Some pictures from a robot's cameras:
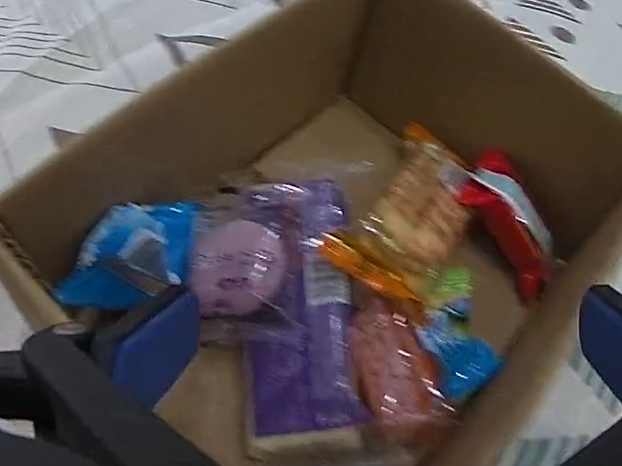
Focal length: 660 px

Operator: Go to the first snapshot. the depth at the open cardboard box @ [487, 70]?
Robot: Approx. 27.8 cm
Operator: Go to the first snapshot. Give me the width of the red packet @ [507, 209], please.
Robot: Approx. 2.4 cm
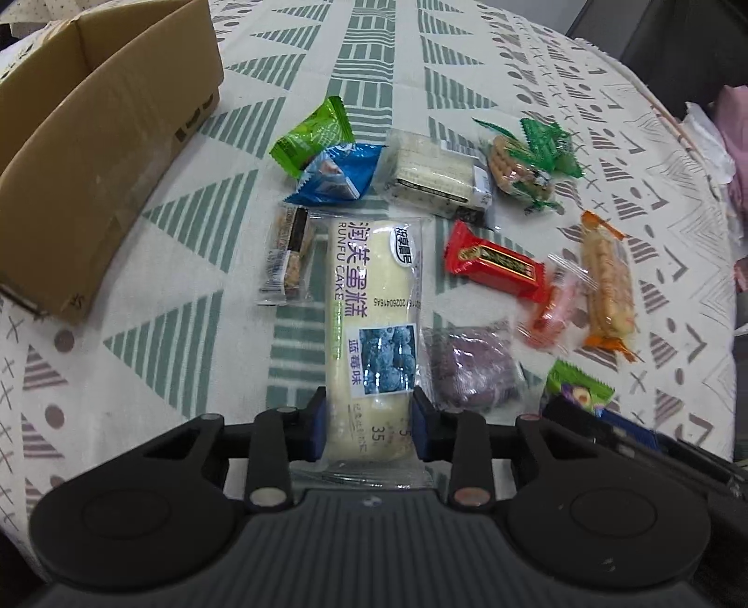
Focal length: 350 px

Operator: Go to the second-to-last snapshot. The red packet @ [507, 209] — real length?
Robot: Approx. 5.9 cm
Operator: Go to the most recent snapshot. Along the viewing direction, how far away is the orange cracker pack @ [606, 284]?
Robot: Approx. 18.9 cm
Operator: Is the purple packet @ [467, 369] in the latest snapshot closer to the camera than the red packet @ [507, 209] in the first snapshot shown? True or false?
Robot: True
